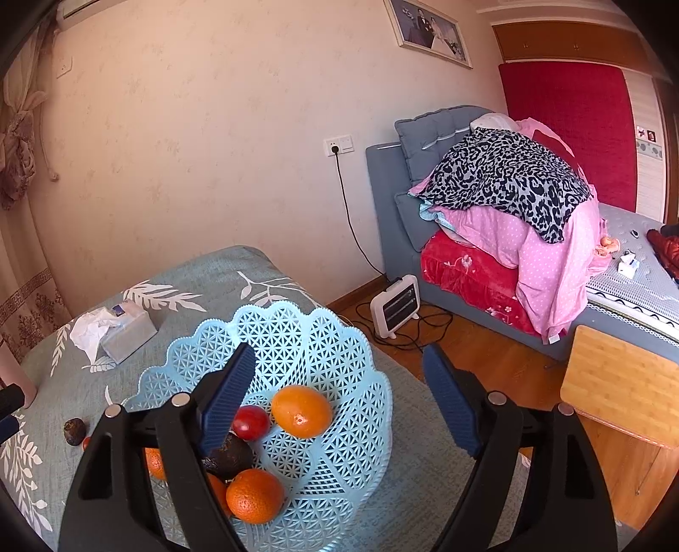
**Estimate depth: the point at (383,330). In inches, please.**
48.7in.

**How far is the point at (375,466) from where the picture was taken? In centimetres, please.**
9.9cm.

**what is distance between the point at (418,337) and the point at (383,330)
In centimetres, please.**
18.5cm.

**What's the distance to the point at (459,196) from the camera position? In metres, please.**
1.108m.

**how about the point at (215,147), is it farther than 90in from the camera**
No.

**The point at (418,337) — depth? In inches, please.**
49.0in.

